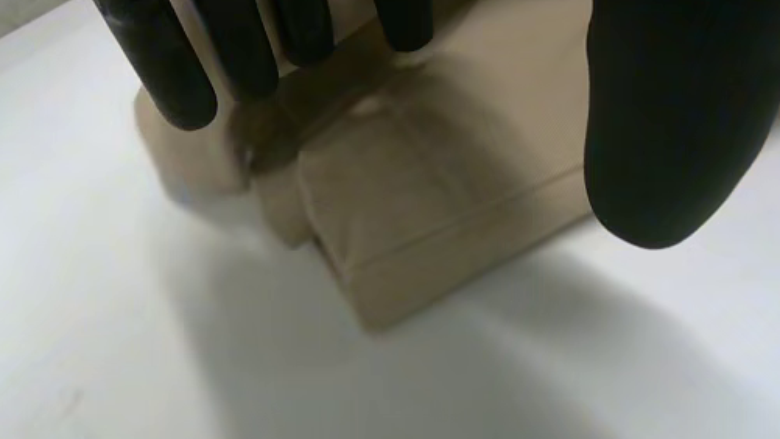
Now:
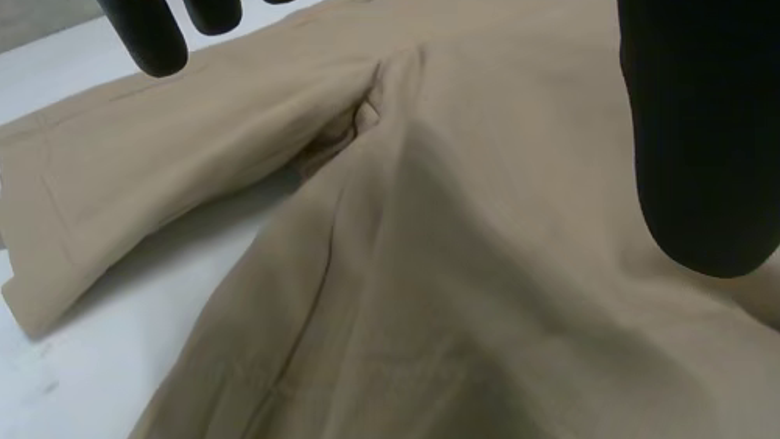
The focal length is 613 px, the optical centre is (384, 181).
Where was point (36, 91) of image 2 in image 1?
[14, 85]
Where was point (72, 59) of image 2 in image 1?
[50, 47]
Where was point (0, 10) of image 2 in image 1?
out of view
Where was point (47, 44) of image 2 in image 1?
[19, 36]
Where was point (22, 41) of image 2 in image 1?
out of view
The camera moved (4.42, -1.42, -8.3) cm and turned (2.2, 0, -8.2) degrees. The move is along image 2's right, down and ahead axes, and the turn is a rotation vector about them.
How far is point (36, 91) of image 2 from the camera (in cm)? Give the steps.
Match in image 1: (14, 85)
Lens distortion: small
Without the rotation = (14, 85) rotated by (-2.2, 0, 8.2) degrees = (32, 58)
Parallax in y = 58 - 91 = -33 px
Pixels from centre = 58 - 181 = -123 px
Depth = (focal length * move down - pixels from centre * move ahead) / parallax = (613 * (-1.42) - (-123) * (-8.3)) / (-33) = (-870.46 - 1020.9) / (-33) = -1891.36 / (-33) = 57.3 cm
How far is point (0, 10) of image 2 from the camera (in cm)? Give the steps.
Match in image 1: out of view, so can't triangulate
Depth by eye ~ 67.4 cm
